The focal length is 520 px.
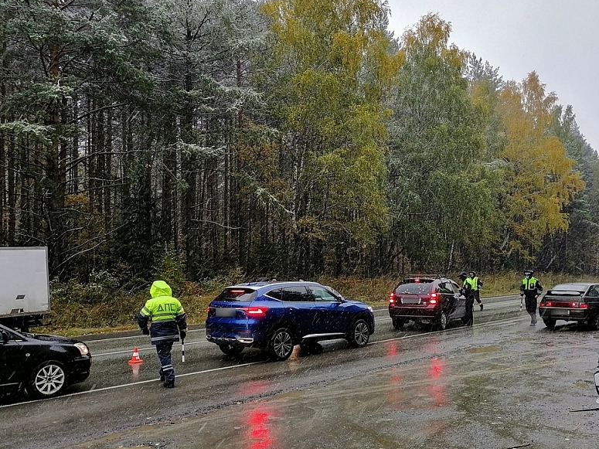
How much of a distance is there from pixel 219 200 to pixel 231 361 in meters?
19.8

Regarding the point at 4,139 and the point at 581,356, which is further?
the point at 4,139

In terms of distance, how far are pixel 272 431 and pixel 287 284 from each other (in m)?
5.57

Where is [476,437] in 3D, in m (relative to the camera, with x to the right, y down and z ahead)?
(2.04, 2.45, 5.74)

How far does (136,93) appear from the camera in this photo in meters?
21.8

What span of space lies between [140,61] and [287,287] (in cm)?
1346

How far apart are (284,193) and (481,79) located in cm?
3457

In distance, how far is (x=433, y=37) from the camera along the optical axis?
35418 millimetres

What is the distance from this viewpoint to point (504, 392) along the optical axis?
7816 mm

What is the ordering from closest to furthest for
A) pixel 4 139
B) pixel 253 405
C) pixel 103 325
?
pixel 253 405 < pixel 103 325 < pixel 4 139

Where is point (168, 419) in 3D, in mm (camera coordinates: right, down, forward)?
(-1719, 2574, 6861)

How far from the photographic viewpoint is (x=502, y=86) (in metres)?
55.4

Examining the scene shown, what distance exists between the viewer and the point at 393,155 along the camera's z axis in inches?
1251

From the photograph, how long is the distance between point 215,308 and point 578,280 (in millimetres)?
50736

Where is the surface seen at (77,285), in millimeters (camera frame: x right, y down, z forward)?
(-8050, 2239, 19340)

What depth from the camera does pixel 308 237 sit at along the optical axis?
27.9m

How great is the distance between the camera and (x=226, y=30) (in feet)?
75.1

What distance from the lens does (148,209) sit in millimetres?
23255

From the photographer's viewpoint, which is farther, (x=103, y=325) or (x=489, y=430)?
(x=103, y=325)

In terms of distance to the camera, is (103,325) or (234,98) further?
(234,98)

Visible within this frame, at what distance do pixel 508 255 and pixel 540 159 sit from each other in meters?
8.84

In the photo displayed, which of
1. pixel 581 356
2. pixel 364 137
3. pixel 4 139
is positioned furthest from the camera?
pixel 364 137

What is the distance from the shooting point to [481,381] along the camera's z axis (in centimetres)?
865
